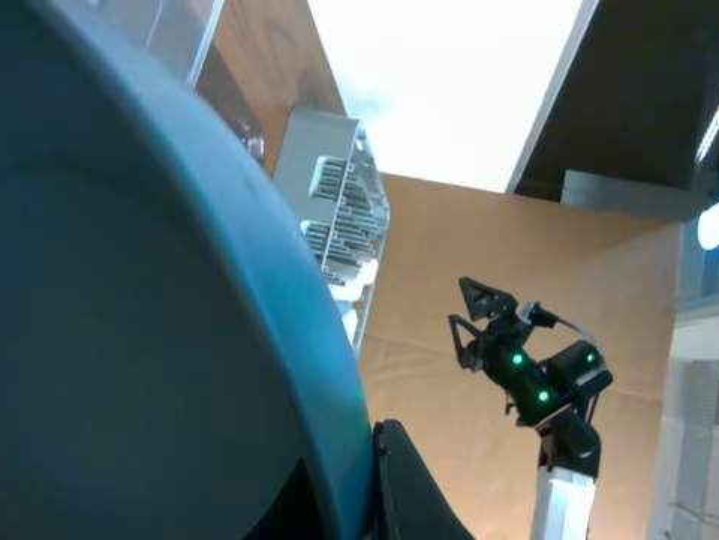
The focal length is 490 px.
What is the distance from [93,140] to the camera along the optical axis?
0.097 meters

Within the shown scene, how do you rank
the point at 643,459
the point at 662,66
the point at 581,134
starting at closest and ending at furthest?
the point at 643,459 < the point at 662,66 < the point at 581,134

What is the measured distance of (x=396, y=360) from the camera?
3.908 ft

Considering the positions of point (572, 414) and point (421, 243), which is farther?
point (421, 243)

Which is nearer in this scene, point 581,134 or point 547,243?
point 547,243

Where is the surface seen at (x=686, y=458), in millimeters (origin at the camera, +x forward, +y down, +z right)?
(3047, 1188, 2068)

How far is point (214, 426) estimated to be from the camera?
0.380 feet

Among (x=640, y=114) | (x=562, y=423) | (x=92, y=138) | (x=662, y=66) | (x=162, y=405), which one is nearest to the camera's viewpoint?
(x=92, y=138)

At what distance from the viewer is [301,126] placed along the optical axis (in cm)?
70.6

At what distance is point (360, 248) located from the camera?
1033 millimetres

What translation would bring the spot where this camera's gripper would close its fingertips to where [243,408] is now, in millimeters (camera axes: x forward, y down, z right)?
(16, -2, -25)

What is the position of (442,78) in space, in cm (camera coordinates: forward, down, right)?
(87.7, -34.5, 15.0)

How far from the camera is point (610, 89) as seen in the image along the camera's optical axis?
2.369 m

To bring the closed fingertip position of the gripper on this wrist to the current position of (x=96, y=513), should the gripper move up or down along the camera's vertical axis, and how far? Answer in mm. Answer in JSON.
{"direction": "down", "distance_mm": 34}

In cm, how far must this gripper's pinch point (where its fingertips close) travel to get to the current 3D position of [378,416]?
111.5

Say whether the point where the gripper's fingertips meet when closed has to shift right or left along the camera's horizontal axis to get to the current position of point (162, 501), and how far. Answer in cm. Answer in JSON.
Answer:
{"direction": "left", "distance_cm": 5.1}

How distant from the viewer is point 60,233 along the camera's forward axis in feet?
0.366

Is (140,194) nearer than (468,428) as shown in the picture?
Yes

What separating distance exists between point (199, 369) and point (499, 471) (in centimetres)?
113.1

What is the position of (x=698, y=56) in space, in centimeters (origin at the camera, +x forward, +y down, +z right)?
(213.5, -94.5, 150.0)

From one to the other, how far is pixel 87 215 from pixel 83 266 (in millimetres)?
14

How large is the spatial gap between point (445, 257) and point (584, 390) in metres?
0.633

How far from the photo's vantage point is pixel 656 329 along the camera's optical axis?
1.106m

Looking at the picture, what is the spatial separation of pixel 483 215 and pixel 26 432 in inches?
46.83

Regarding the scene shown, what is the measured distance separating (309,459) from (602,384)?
66.8 cm

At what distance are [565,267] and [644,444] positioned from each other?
42.4 cm

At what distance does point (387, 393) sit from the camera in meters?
1.176
